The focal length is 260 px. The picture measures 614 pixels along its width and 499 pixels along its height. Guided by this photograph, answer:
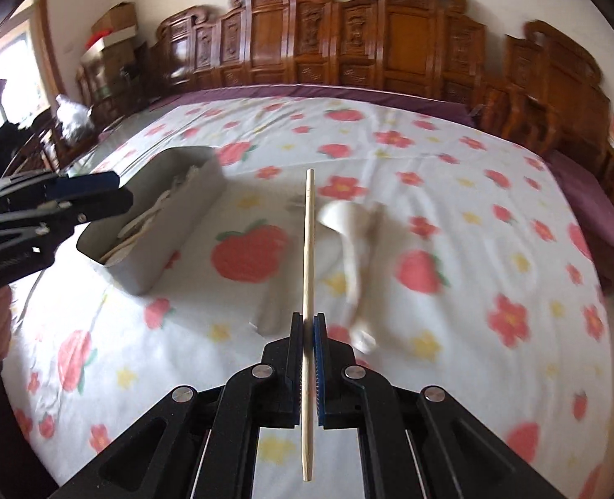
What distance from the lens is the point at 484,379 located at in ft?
0.500

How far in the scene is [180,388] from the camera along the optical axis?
0.066 metres

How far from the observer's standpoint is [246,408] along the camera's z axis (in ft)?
0.198

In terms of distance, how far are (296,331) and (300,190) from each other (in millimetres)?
238

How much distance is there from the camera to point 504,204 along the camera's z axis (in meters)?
0.284

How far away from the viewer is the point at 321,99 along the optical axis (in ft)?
1.831

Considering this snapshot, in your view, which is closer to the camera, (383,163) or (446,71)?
(383,163)

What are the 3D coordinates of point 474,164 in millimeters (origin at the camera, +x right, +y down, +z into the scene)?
(283, -147, 350)

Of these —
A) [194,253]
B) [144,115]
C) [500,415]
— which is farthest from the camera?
[144,115]

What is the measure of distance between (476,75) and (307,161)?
105.0cm

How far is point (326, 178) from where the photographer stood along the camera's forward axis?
0.327 meters

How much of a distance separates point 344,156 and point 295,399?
0.353 meters

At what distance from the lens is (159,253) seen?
236mm

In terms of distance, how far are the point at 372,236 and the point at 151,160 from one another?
12.87 inches

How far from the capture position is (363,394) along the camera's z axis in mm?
68

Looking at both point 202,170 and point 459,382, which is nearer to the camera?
point 459,382

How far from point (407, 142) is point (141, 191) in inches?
17.10

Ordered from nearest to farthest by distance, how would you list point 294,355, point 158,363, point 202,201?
1. point 294,355
2. point 158,363
3. point 202,201

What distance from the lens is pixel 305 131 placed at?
0.430 meters

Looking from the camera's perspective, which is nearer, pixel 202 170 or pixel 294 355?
pixel 294 355

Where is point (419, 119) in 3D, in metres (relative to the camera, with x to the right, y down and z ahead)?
(0.243, -0.284, 0.466)

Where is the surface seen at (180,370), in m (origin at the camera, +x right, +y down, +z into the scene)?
(-0.106, 0.100, 0.178)

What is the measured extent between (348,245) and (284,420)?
0.613 feet
